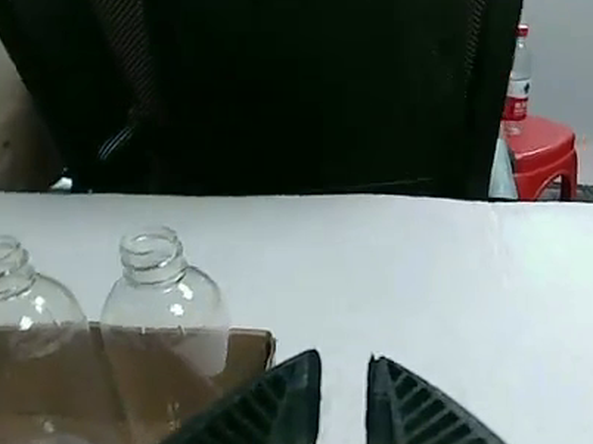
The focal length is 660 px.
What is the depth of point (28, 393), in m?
0.22
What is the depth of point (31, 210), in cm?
46.4
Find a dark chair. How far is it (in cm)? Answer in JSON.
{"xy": [242, 49], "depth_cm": 57.9}
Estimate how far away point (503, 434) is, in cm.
29.8
